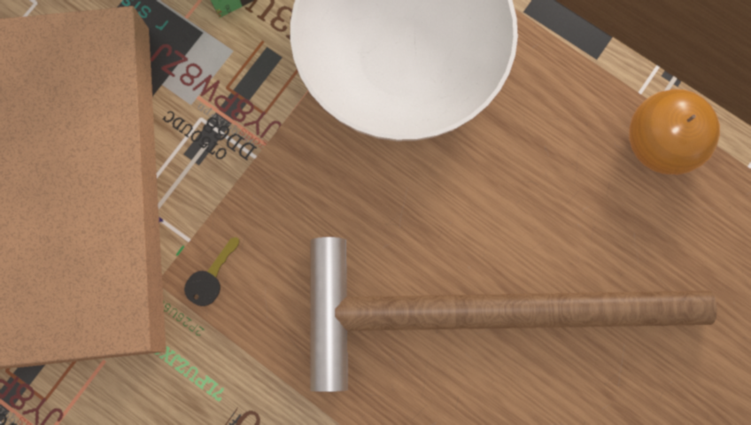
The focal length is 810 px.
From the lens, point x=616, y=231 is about 619 mm away.
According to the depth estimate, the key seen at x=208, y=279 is 609 mm from the camera.
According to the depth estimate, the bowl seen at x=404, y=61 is 640 mm from the camera.
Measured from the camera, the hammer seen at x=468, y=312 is 582 mm away.
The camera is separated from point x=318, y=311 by 583 mm.
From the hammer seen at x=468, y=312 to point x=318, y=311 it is 108 mm.
